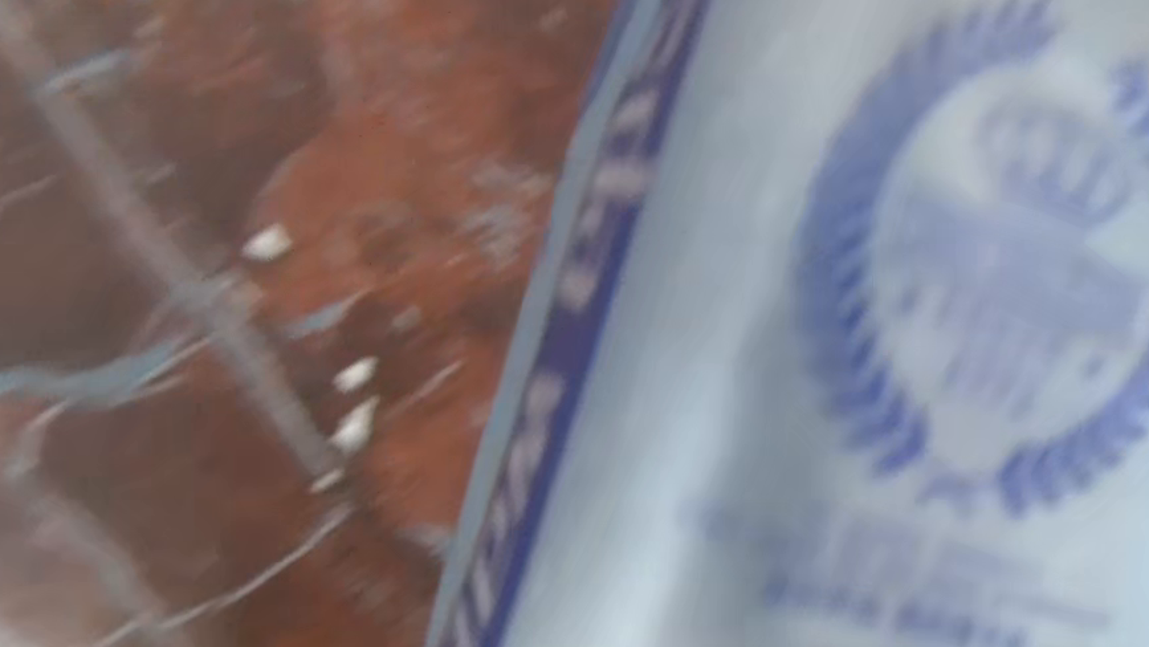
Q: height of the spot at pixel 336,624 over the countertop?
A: 0 mm
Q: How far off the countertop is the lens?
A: 101 mm
